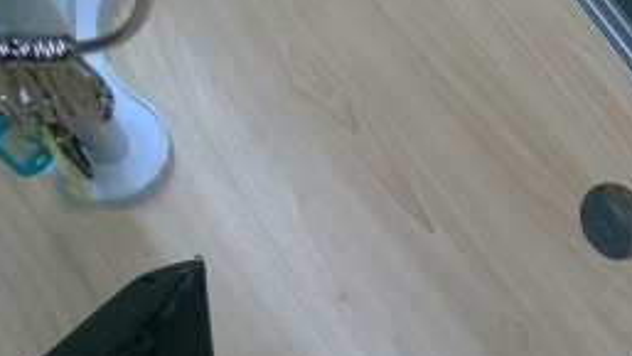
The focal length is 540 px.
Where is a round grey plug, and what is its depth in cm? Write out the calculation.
Position in the image: (616, 219)
Edge pixels: (616, 185), (616, 259)
Apparent span = 259 − 185 = 74 px
Physical span ≈ 4.8 cm
Depth = focal length × physical span ÷ apparent span = 540 × 4.8 ÷ 74 = 35.0 cm
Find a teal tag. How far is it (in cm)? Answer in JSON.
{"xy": [6, 148], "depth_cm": 20.1}
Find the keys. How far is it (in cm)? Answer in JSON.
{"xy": [33, 94], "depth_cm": 17.9}
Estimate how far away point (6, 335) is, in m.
0.239
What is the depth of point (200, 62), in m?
0.288
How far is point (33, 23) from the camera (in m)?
0.161
